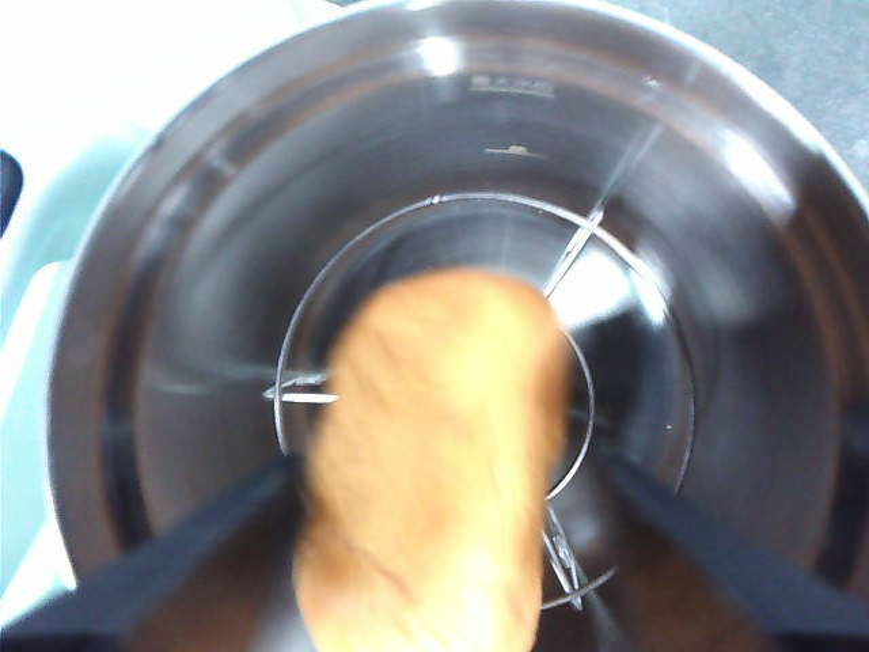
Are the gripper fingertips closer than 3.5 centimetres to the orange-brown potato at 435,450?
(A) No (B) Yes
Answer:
(B)
